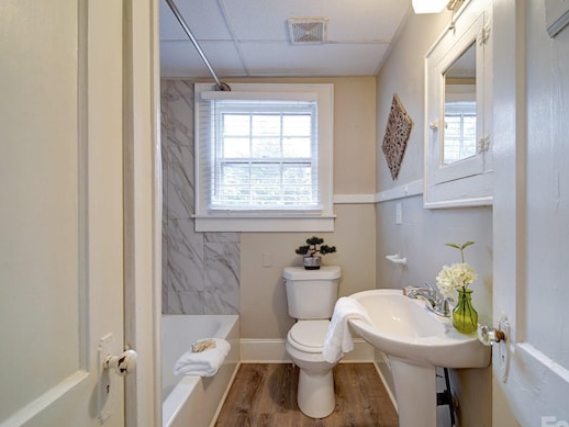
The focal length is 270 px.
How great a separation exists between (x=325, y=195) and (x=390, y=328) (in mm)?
1199

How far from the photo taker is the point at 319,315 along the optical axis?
6.50 feet

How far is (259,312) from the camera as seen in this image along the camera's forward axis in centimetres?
224

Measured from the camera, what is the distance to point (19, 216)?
1.39 feet

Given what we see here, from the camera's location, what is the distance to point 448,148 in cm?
110

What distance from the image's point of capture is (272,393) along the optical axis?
1.82 metres

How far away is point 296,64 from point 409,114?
102cm

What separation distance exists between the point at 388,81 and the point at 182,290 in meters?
2.29

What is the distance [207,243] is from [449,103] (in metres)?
1.93

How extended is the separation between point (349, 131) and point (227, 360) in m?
1.97

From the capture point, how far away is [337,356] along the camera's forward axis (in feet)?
3.81

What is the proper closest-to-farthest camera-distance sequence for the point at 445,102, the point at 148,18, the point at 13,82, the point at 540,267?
the point at 13,82, the point at 540,267, the point at 148,18, the point at 445,102

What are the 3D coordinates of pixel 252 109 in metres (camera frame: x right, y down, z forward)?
(-0.25, -0.85, 2.24)

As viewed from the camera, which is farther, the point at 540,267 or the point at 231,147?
the point at 231,147

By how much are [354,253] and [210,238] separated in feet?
3.96

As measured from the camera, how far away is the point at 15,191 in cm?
42

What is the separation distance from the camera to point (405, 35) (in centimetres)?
158

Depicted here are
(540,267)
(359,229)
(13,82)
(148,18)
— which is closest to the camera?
(13,82)

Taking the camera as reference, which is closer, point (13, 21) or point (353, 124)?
point (13, 21)

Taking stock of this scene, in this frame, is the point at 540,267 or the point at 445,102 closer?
the point at 540,267

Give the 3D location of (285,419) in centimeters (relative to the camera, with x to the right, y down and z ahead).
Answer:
(1, 123, 158)

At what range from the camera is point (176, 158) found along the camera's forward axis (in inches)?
90.8

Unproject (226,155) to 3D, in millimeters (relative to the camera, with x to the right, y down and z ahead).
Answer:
(-463, -478, 2270)
